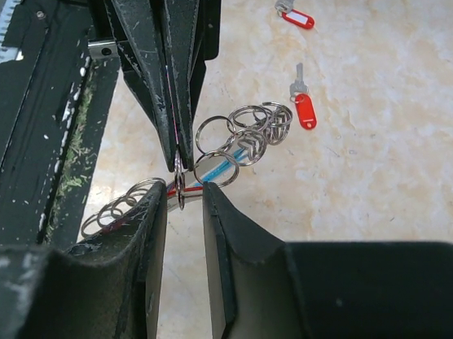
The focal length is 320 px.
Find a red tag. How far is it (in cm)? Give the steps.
Position in the image: (295, 17)
Edge pixels: (283, 12), (313, 25)
Apparent size = sqrt((313 - 283)**2 + (25 - 12)**2) = 33 px
True size ~ 4.6 cm
Distance from the camera = focal length * true size / apparent size = 320 * 4.6 / 33 = 44.6 cm
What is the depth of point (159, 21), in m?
0.14
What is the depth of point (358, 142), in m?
0.40
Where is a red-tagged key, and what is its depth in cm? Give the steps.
Position in the image: (304, 103)
Edge pixels: (300, 93), (310, 129)
Apparent size = sqrt((310 - 300)**2 + (129 - 93)**2) = 37 px
True size ~ 4.9 cm
Distance from the camera = focal length * true size / apparent size = 320 * 4.9 / 37 = 42.4 cm
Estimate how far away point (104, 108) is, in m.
0.41
